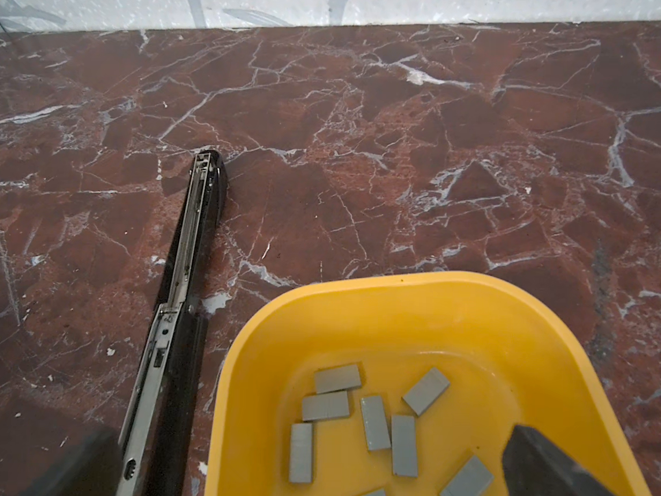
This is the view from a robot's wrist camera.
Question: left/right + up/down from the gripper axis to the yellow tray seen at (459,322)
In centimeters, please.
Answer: 8.7 cm right, then 5.9 cm down

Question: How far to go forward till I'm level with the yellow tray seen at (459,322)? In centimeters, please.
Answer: 10.9 cm

